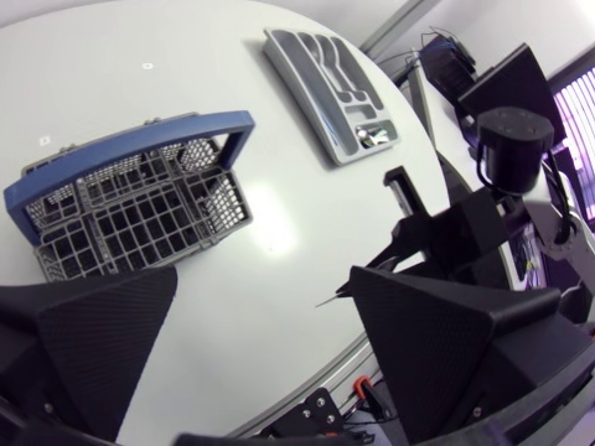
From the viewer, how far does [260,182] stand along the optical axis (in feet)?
1.513

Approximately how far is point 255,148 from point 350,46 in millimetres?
633

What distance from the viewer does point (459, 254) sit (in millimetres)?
204

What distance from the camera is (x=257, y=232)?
432mm

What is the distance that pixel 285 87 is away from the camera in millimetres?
567

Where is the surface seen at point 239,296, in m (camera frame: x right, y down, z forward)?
(-0.081, 0.107, 0.388)

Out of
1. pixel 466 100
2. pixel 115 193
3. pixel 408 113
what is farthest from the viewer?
pixel 466 100

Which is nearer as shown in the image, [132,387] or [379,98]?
[132,387]

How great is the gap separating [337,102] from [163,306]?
1.900 feet

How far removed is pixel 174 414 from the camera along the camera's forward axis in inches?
11.25

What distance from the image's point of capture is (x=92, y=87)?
1.100 feet

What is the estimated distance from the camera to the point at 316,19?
0.888 m

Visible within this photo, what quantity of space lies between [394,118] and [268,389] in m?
0.781

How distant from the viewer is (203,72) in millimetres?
464

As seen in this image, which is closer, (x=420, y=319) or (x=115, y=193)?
(x=420, y=319)

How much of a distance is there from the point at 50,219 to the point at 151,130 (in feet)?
0.468

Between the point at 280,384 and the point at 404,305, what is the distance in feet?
1.251

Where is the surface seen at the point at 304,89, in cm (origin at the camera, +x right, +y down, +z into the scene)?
(1.9, -26.6, 51.9)

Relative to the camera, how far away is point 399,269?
0.587 metres

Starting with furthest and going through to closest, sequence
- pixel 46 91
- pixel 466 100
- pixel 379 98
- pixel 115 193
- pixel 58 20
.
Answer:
pixel 466 100, pixel 379 98, pixel 58 20, pixel 46 91, pixel 115 193

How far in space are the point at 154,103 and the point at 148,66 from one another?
9.4 centimetres

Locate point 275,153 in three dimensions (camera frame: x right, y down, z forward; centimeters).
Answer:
(-3.8, -12.7, 49.7)

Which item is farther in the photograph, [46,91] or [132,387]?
[46,91]
